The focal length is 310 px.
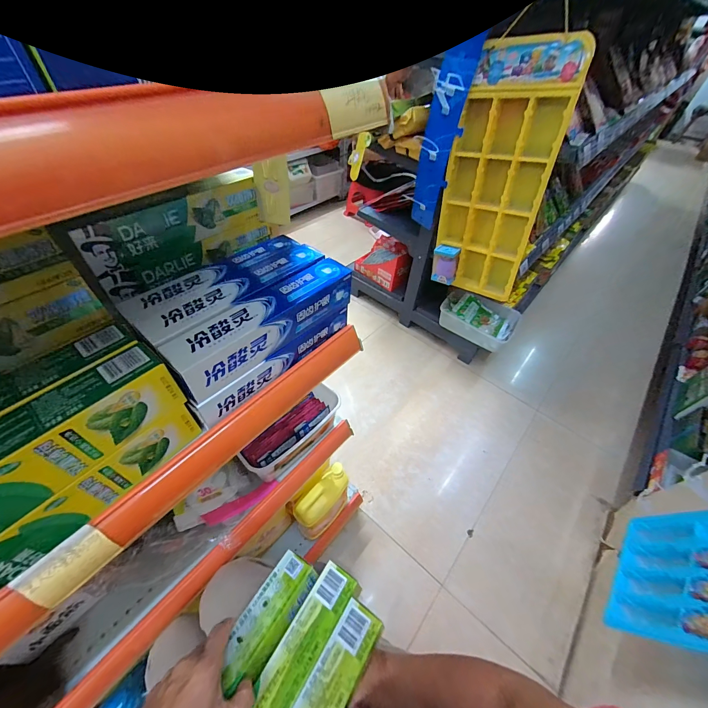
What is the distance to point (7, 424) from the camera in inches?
9.16

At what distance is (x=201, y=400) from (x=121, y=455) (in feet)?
0.262

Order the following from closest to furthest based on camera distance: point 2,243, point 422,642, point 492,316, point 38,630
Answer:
point 2,243 → point 38,630 → point 422,642 → point 492,316

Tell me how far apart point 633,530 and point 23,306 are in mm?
1099

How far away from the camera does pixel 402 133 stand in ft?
2.809

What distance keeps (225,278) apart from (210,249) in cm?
8.5

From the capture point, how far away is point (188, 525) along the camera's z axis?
1.462ft

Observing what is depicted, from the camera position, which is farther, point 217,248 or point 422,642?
point 422,642

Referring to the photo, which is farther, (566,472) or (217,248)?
(566,472)

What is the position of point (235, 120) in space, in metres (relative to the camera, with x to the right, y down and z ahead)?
(-0.066, -0.131, 0.175)

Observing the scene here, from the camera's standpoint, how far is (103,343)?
0.286 metres

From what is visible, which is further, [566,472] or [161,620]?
[566,472]

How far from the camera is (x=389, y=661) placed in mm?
353

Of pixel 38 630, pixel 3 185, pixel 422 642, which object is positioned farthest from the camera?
pixel 422 642

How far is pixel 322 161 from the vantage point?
163.3cm

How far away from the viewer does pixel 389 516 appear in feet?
3.493

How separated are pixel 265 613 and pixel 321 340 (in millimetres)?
329

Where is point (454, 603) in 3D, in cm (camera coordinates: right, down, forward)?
(27.4, 68.5, 85.6)

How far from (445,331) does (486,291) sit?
1.493 feet

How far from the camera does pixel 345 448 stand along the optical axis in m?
1.284

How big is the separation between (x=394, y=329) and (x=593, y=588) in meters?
1.211

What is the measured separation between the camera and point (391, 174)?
55.47 inches

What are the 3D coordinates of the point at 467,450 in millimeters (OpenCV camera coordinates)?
(461, 391, 1268)
